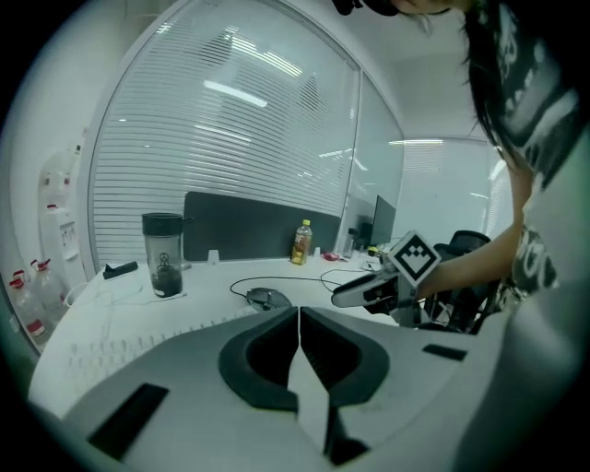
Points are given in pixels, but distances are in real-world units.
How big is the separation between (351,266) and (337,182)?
523 millimetres

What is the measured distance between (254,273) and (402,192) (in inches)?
82.05

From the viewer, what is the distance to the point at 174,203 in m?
0.372

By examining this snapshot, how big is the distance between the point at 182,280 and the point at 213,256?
145mm

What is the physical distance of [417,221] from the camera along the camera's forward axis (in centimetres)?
146.1

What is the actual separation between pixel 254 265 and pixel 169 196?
401mm

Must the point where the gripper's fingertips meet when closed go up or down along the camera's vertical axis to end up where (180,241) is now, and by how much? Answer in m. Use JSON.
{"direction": "up", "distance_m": 0.039}

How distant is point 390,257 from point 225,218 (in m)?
0.493

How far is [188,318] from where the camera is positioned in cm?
21.6

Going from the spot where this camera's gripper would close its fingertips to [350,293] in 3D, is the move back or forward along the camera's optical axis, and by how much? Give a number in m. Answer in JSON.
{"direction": "forward", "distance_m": 0.112}

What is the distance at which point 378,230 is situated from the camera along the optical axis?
1.016m

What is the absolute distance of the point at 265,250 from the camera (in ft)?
1.971

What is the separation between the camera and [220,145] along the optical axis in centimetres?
41.4

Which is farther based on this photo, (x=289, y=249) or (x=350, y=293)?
(x=289, y=249)

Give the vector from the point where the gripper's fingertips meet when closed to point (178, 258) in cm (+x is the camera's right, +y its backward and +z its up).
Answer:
(-29.9, -16.8, -0.2)

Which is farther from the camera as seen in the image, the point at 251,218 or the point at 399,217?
the point at 399,217

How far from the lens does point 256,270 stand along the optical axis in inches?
19.83

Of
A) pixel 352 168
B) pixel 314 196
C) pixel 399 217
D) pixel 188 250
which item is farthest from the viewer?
pixel 399 217

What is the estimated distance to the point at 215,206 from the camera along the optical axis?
1.409 ft

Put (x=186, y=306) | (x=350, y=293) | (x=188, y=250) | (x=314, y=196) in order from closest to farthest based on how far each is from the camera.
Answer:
(x=350, y=293) → (x=186, y=306) → (x=188, y=250) → (x=314, y=196)

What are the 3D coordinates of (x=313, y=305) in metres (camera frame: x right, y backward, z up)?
(0.048, -0.365, -0.196)

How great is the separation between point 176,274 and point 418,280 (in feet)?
1.592

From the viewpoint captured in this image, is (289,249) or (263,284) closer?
(263,284)

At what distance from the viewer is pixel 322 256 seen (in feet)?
2.685

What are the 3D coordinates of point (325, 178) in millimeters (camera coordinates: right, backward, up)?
(166, -754, 333)

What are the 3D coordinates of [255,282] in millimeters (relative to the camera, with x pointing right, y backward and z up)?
(-132, -424, -150)

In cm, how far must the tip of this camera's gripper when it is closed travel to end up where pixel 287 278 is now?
39.6
